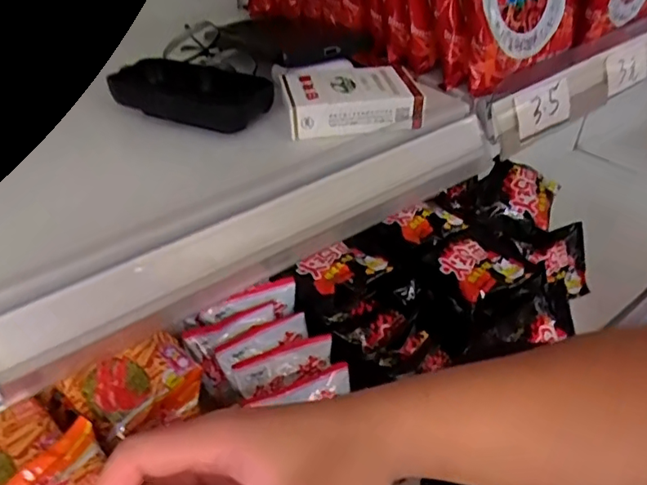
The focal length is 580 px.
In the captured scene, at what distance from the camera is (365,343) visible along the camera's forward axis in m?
0.768

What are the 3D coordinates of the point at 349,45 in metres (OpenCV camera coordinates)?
(0.022, -0.170, 0.496)

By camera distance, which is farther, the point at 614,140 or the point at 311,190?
the point at 614,140

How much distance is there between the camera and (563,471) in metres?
0.316

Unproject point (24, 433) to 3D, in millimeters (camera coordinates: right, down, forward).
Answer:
(-291, 187, 563)

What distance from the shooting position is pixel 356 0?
46.8cm

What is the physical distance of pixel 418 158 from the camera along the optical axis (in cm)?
37.5

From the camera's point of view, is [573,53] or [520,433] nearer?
[520,433]

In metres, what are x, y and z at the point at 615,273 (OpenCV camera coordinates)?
(0.773, 0.081, 1.529)

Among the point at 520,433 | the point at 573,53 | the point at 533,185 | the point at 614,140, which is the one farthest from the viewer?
the point at 614,140

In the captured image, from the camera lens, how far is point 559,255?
916mm

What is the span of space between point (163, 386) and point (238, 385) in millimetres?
101

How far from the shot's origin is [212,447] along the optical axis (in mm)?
260

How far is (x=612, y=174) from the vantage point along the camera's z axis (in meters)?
1.204

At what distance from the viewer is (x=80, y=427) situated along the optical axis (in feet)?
1.788

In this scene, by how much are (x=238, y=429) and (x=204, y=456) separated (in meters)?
0.019

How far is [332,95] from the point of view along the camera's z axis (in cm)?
36.9

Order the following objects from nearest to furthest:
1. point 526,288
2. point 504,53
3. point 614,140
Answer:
point 504,53, point 526,288, point 614,140

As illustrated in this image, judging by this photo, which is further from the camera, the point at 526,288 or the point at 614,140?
the point at 614,140

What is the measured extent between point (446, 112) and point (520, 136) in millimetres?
77

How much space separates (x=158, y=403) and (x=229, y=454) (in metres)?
0.416

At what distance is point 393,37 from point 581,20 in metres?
0.149

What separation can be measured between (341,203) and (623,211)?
1.172 m
